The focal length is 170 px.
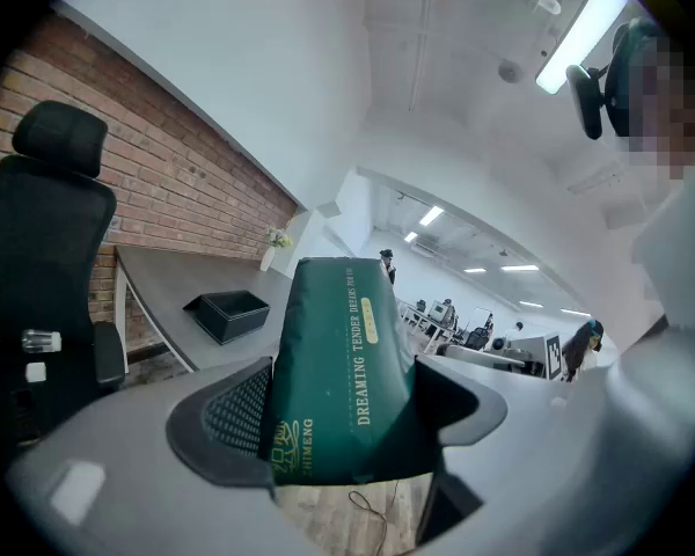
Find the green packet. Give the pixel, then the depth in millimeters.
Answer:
(339, 356), 97 millimeters

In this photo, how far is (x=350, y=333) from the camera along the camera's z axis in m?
0.10

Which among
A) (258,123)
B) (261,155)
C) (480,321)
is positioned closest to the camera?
(258,123)

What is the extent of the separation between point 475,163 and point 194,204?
2528 mm

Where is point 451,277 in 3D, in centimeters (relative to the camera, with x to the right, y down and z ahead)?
(330.9, -1.9, 515.0)

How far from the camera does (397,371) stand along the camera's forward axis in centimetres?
9.3

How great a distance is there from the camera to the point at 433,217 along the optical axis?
3.25m

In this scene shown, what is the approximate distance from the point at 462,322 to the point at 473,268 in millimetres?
1793

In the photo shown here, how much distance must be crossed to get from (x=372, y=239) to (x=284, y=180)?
462.8cm

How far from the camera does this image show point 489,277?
4.91 metres

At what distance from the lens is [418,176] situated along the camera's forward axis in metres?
1.59

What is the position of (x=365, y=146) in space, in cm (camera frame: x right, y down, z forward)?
(21.0, -146.5, 167.6)

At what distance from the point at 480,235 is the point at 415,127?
3401 mm

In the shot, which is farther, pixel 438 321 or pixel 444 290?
pixel 444 290

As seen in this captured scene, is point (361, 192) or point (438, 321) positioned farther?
point (438, 321)

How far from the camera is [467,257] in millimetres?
5045

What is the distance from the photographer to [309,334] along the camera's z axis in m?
0.10

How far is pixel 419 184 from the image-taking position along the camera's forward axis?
1591 millimetres
